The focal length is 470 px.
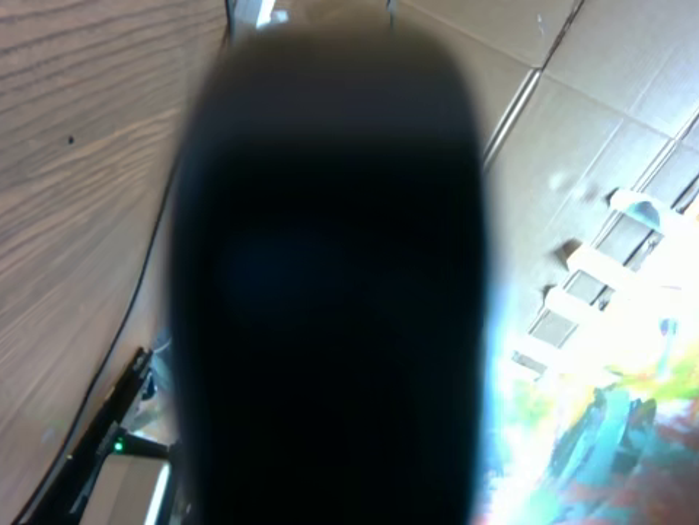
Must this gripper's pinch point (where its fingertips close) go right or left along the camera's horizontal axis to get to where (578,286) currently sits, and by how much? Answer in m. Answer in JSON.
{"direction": "right", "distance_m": 0.519}

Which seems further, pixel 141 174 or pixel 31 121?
pixel 141 174

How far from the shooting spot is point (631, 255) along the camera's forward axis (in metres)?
1.03

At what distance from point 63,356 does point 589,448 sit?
55.06 inches

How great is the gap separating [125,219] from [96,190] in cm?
8.1

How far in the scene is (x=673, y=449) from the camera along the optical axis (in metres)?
1.33

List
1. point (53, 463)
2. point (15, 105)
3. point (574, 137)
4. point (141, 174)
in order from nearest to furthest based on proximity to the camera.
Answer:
point (15, 105), point (141, 174), point (53, 463), point (574, 137)

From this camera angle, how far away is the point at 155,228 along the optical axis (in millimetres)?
462

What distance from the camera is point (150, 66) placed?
0.965ft

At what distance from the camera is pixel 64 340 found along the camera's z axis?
1.089 feet

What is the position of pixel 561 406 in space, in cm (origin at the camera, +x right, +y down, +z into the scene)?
(56.1, 38.0, 125.3)

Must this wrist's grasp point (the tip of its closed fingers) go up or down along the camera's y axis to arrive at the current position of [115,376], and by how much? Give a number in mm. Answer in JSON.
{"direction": "down", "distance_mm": 97}

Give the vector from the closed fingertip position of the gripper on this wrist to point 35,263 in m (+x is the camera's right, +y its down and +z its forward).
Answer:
(-0.162, -0.034, 0.148)

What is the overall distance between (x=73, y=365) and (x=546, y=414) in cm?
121.2

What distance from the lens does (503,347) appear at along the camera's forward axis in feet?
3.81

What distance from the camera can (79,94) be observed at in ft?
0.73

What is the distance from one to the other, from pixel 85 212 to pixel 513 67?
2.595ft

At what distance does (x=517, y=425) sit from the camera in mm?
1288

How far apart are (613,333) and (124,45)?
119.6 centimetres

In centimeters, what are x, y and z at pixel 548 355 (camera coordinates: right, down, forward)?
(49.1, 22.8, 117.1)

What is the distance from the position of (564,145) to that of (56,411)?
0.91m

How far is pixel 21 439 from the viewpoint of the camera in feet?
1.05

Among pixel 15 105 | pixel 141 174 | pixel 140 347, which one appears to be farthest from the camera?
pixel 140 347

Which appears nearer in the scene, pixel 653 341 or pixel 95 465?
pixel 95 465

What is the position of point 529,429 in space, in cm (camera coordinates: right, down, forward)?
(49.3, 45.7, 129.5)

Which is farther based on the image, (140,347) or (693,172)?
(693,172)

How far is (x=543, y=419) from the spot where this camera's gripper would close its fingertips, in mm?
1351
